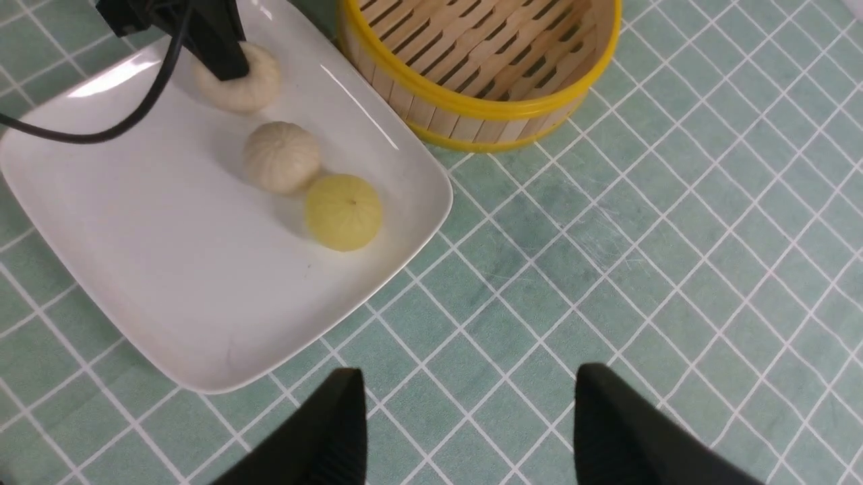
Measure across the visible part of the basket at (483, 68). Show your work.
Real span ≈ 18.1 cm
Opposite edges: (363, 75), (599, 75)
Span in the image = 599 − 363 = 236 px
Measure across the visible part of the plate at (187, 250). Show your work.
Real span ≈ 24.4 cm
Opposite edges: (89, 294), (361, 79)
Span in the image = √((361 − 89)² + (294 − 79)²) = 347 px
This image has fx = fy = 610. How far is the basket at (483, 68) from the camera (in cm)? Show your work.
Depth = focal length × real span / span in the image = 610 × 18.1 / 236 = 46.8 cm
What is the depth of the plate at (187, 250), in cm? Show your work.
Depth = focal length × real span / span in the image = 610 × 24.4 / 347 = 42.9 cm
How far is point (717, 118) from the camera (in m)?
0.567
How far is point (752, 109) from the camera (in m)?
0.580
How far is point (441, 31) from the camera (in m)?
0.500
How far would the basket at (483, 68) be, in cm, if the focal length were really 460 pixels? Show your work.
Depth = focal length × real span / span in the image = 460 × 18.1 / 236 = 35.3 cm
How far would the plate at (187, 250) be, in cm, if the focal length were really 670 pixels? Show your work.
Depth = focal length × real span / span in the image = 670 × 24.4 / 347 = 47.1 cm
